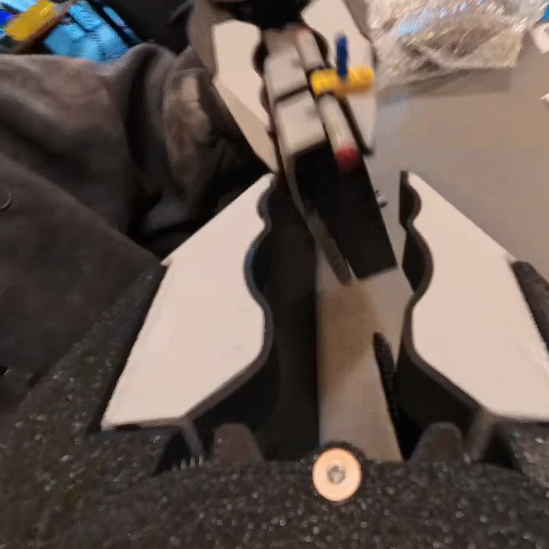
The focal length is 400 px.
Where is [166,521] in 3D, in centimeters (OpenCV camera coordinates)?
(-1.1, 2.8, 5.5)

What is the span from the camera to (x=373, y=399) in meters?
0.25

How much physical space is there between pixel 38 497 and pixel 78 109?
379 millimetres

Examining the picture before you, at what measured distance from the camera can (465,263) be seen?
8.6 cm

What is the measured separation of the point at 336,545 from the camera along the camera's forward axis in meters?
0.05

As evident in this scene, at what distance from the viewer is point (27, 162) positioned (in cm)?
35.3

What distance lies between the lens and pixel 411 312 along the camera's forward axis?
0.08 m

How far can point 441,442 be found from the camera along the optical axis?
0.192 ft

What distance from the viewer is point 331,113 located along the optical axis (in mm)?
137

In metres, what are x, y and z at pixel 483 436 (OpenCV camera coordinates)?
(0.034, 0.025, 0.063)

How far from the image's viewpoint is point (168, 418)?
70 millimetres

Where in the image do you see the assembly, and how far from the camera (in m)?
(350,215), 0.160 m
